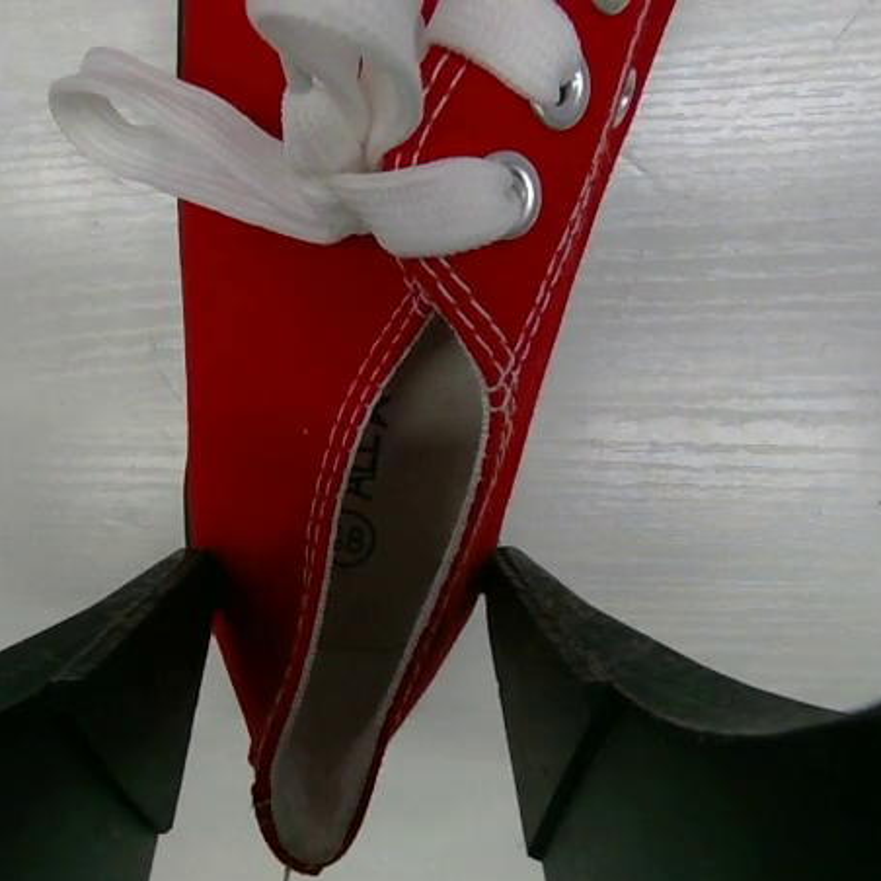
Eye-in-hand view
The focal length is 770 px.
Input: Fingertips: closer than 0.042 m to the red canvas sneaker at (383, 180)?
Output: no
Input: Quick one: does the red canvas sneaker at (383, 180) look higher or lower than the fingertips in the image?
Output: higher
